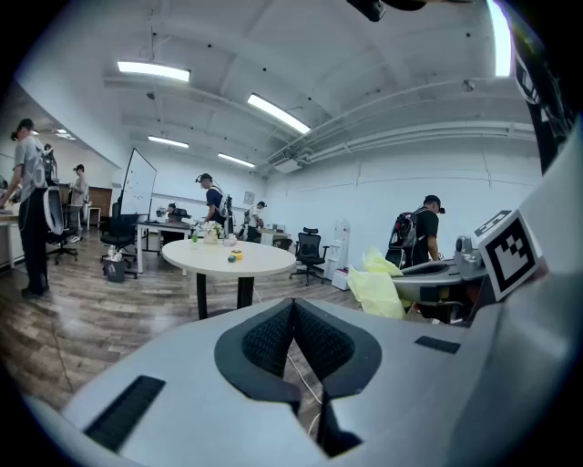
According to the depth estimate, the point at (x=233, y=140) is 391 cm from the camera.
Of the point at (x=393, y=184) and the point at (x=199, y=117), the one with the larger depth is the point at (x=199, y=117).
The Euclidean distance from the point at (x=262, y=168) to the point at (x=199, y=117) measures 314 cm.
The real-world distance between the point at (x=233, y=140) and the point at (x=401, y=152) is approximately 474 cm.
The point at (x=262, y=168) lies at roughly 552 cm from the camera.
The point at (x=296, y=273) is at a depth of 279 cm.
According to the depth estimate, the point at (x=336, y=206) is 332 cm from the camera.
